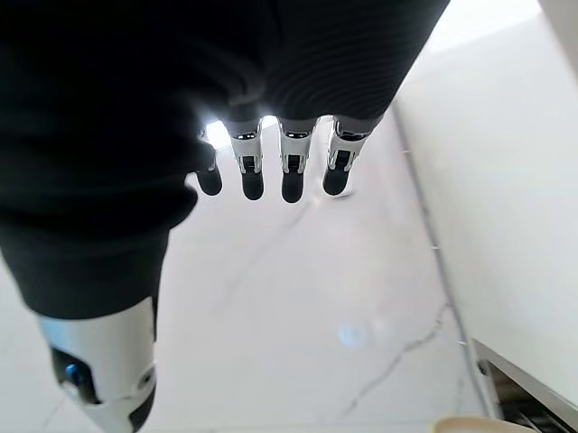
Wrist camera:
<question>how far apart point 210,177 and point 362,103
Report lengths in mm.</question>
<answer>112 mm</answer>
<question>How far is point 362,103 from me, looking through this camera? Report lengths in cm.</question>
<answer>8.6 cm</answer>
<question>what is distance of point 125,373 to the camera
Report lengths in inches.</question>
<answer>2.7 in</answer>
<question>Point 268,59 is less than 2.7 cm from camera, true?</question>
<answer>Nope</answer>
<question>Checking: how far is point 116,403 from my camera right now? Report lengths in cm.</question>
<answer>7.0 cm</answer>
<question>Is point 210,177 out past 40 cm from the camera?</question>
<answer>Nope</answer>
